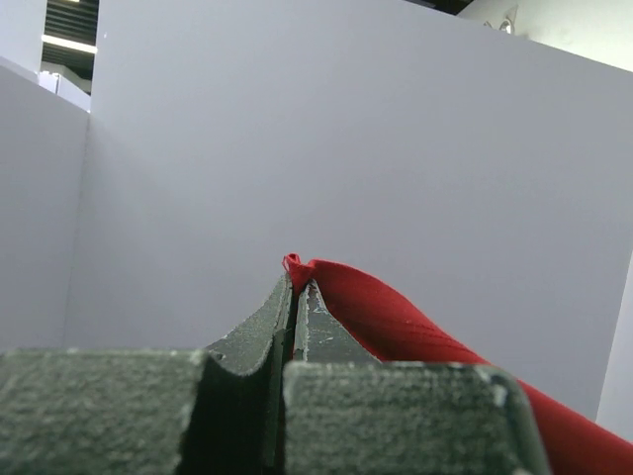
[request] Not the pixel distance, the real one: how far is the point at column 437, row 421 from the point at column 627, row 357?
[reply] Roughly 113.0 cm.
[request] Not the pixel distance, the real one: how far is the point at column 348, row 231 from the point at column 332, row 232?
[reply] Roughly 3.2 cm.
[request] Not the pixel distance, the real one: how far is the point at column 583, row 258 from the point at column 568, row 333?
[reply] Roughly 17.6 cm.
[request] Between the point at column 332, row 232 and the point at column 568, row 333, which is further from where the shot was taken?
[reply] The point at column 568, row 333.
[request] How far does the camera sit from the point at column 171, row 137?
[reply] Roughly 68.7 cm.
[request] What depth does the camera see the point at column 583, row 258 at?
[reply] Roughly 86.2 cm.
[request] Estimate depth: the point at column 437, row 421.
[reply] Roughly 3.0 cm.
